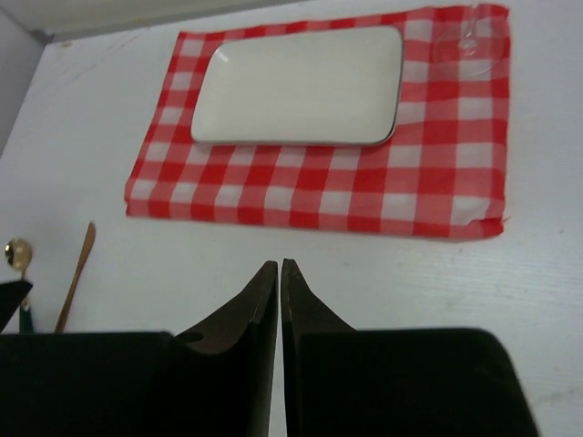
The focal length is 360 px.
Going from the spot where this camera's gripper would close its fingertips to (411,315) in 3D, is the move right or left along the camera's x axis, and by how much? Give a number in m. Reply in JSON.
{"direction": "right", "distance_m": 0.118}

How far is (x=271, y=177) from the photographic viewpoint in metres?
0.414

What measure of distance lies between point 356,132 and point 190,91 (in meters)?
0.260

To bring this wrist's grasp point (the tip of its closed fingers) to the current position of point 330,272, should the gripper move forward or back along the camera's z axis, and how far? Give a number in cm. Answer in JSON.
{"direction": "forward", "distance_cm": 23.0}

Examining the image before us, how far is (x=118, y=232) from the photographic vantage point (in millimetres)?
483

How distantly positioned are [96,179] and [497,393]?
589 millimetres

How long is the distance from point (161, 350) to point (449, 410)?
2.5 centimetres

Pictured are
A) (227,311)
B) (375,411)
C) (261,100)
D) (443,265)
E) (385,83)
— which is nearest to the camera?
(375,411)

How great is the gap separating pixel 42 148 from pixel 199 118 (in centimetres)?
32.2

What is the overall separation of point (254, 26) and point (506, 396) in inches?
22.54

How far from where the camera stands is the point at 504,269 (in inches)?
13.01

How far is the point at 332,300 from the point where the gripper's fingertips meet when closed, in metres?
0.233

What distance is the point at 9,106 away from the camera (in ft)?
2.174

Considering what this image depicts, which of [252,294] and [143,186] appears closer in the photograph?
[252,294]

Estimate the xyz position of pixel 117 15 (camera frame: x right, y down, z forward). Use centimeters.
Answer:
(-30.3, -35.7, 61.6)

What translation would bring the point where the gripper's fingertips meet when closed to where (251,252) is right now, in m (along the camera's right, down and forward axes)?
(-0.042, 0.017, 0.265)

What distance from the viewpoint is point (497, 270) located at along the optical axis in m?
0.332

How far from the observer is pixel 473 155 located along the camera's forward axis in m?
0.343

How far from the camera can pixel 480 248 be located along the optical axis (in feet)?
1.123

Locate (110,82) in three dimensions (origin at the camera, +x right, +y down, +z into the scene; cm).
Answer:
(-29.9, -22.7, 58.4)

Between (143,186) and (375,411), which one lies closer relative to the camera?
(375,411)

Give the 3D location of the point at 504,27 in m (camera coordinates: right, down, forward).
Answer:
(0.230, -0.211, 0.388)

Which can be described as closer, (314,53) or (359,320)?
(359,320)

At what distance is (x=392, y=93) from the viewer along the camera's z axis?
0.384m

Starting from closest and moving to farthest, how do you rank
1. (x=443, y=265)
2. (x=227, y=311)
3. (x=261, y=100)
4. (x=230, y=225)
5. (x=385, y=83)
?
(x=227, y=311)
(x=443, y=265)
(x=385, y=83)
(x=230, y=225)
(x=261, y=100)

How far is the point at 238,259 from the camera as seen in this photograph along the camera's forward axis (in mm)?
416

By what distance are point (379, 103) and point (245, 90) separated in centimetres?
18.4
